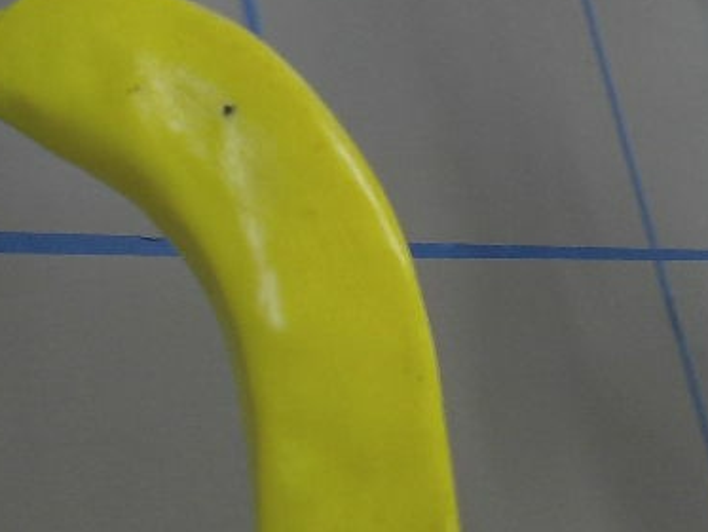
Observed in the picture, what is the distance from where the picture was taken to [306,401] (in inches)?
5.65

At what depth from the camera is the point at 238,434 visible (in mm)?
455

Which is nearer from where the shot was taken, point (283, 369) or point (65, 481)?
point (283, 369)

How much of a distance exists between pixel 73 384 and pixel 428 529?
0.952 ft

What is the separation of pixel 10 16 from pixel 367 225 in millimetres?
78

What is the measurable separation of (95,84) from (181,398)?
302mm

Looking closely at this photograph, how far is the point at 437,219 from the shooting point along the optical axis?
617 millimetres

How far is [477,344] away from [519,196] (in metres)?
0.14

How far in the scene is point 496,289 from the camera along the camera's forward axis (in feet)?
2.11

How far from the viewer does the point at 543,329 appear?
67.5 centimetres

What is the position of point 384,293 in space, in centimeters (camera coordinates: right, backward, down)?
(0.5, -14.9, 0.5)

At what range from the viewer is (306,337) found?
0.475ft

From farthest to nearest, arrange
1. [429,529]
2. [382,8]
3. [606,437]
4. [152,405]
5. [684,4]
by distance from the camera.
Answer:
[684,4]
[606,437]
[382,8]
[152,405]
[429,529]

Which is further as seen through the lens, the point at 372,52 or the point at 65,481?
the point at 372,52

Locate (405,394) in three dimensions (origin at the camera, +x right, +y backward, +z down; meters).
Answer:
(0.008, -0.146, 0.021)

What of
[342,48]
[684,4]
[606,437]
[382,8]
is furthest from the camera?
[684,4]

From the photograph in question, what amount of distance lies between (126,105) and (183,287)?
30.8 cm

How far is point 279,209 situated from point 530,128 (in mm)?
614

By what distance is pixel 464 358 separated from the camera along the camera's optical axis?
0.60 metres

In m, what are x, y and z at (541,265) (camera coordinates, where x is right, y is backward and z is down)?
(0.144, -0.694, -0.001)

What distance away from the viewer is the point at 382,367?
14.6 centimetres

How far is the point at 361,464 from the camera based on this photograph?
141 mm
